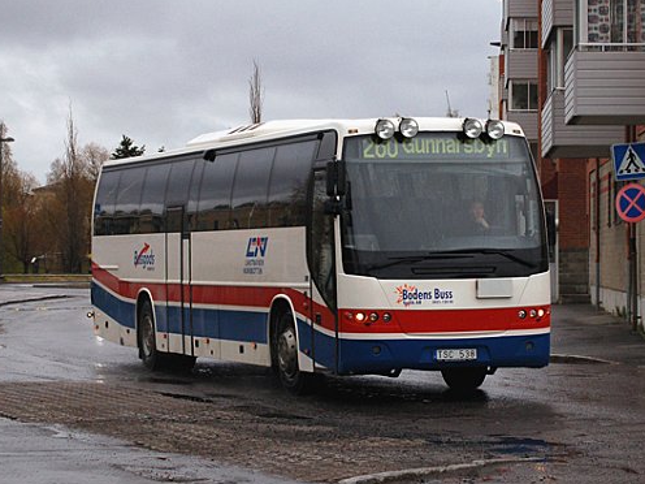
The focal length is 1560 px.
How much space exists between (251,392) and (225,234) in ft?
8.83

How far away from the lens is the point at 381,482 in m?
10.5

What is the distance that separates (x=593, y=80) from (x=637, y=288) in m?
5.99

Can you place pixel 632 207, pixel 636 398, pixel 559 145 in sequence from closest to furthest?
1. pixel 636 398
2. pixel 632 207
3. pixel 559 145

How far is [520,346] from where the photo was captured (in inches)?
676

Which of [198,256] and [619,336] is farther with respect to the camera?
[619,336]

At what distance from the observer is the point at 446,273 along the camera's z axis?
16850mm

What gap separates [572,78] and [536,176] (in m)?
10.6

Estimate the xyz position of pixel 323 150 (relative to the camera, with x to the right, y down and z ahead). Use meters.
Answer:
(0.01, -1.04, 17.75)

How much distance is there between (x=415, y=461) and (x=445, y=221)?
5693 mm

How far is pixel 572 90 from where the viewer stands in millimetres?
28153

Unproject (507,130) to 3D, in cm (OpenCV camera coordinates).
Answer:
(210, -126, 1764)

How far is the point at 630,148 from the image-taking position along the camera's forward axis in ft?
85.1

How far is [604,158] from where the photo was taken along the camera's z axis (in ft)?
124

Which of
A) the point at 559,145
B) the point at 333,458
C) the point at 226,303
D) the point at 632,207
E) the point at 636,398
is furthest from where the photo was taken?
the point at 559,145

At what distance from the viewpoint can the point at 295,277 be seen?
1818 centimetres

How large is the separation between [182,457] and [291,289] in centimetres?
641

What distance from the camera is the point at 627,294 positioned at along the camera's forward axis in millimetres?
34440

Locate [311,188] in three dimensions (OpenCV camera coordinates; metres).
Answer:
(-0.13, -0.62, 17.88)

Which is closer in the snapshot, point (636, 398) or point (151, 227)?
point (636, 398)

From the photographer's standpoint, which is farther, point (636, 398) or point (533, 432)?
point (636, 398)

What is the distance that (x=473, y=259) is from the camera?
16989 mm

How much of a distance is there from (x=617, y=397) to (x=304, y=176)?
172 inches
